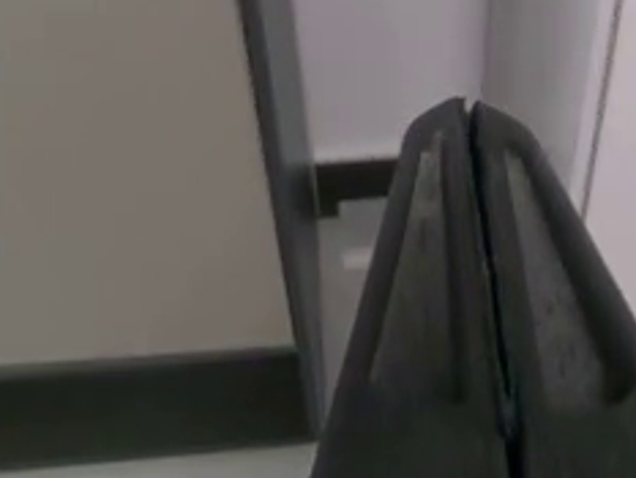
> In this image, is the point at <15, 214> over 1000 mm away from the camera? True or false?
False.
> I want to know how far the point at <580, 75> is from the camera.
It's roughly 458 mm from the lens.
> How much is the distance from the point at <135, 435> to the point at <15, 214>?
Approximately 250 mm.
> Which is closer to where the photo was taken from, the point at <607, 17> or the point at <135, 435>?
Going with the point at <607, 17>.
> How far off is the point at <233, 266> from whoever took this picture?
Approximately 547 mm.
